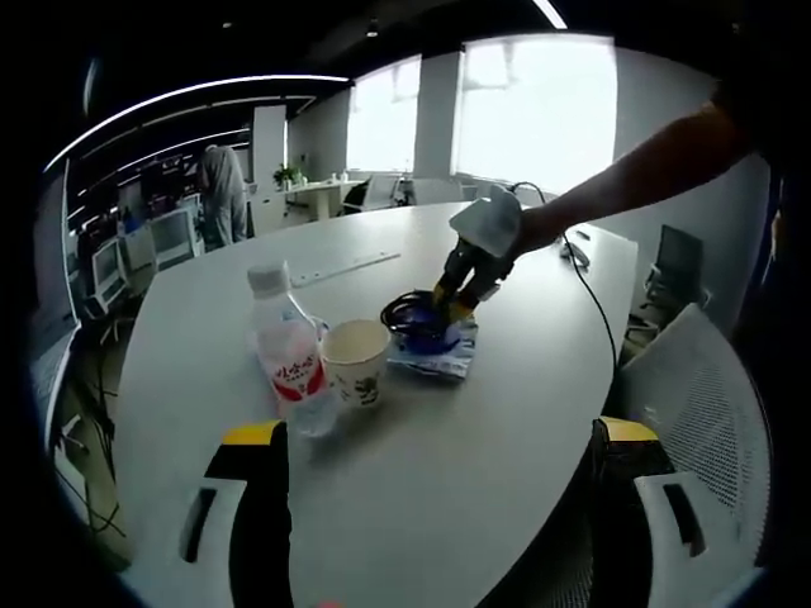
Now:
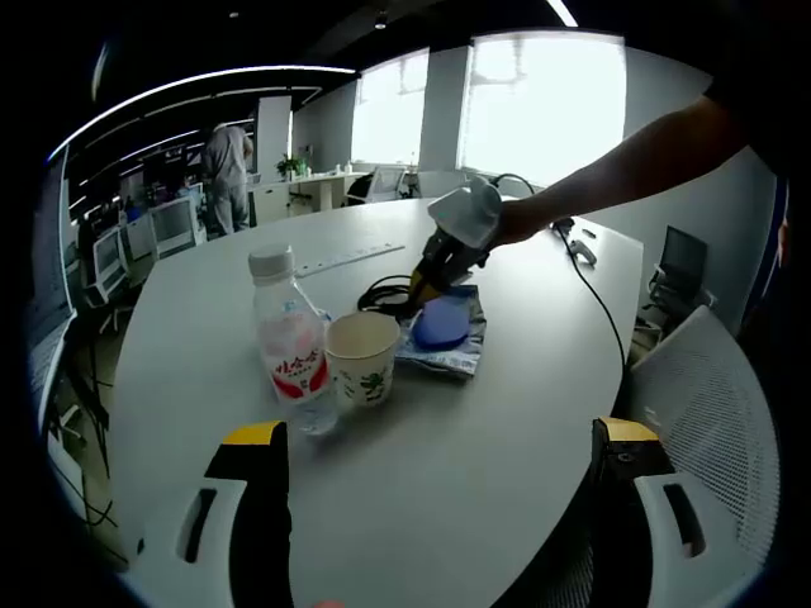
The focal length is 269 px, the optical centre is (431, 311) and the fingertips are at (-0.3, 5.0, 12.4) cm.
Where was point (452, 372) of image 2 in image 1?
[443, 375]
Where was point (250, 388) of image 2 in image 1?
[251, 393]
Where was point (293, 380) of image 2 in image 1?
[291, 384]
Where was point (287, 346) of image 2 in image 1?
[284, 353]
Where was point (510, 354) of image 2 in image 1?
[501, 357]
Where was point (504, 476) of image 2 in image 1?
[496, 474]
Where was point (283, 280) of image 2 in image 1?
[280, 293]
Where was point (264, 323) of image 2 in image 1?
[263, 332]
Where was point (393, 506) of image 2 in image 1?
[388, 502]
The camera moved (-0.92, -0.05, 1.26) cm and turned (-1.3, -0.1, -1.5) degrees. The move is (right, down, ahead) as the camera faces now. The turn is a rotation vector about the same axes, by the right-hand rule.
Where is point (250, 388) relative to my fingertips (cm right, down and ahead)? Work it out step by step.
Match in image 1: (251, 393)
Lens distortion: too large to triangulate
Estimated depth ~ 25.6 cm
Right of the camera ~ -21.5 cm
Down from the camera ~ 9.1 cm
From the fingertips = (right, down, depth) - fingertips = (-21.5, 9.1, 25.6) - (-0.3, 5.0, 12.4) = (-21.2, 4.1, 13.2) cm
Would closing now pinch that exact spot? no
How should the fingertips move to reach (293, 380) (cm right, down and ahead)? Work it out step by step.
Match in image 1: (291, 384)
Lens distortion: too large to triangulate
Estimated depth ~ 17.7 cm
Right of the camera ~ -10.3 cm
Down from the camera ~ 5.2 cm
From the fingertips = (right, down, depth) - fingertips = (-10.3, 5.2, 17.7) - (-0.3, 5.0, 12.4) = (-10.0, 0.2, 5.3) cm
Would closing now pinch that exact spot? no
